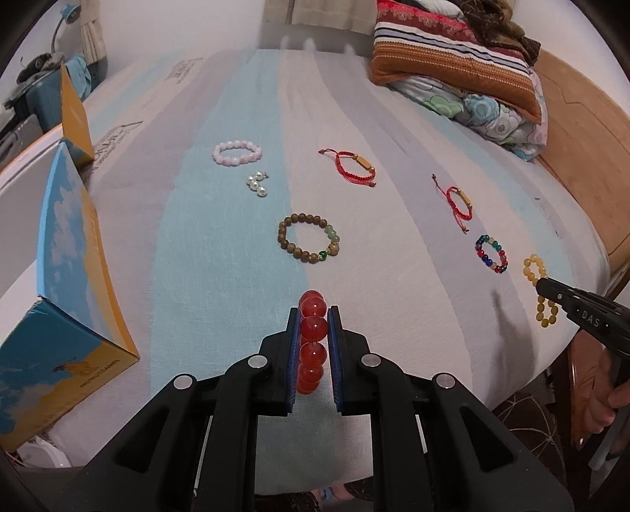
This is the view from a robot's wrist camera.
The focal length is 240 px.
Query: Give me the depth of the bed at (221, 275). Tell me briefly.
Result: It's 21.0 cm away.
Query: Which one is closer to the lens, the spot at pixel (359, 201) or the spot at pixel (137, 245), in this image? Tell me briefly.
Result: It looks like the spot at pixel (137, 245) is nearer.
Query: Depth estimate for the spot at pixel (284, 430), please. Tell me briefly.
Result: Estimated at 14.9 cm.
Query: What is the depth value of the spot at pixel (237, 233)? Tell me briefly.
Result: 23.8 cm, roughly.
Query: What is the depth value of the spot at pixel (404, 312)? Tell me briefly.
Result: About 21.9 cm from the camera.
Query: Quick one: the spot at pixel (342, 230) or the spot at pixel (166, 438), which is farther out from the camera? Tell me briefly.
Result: That's the spot at pixel (342, 230).
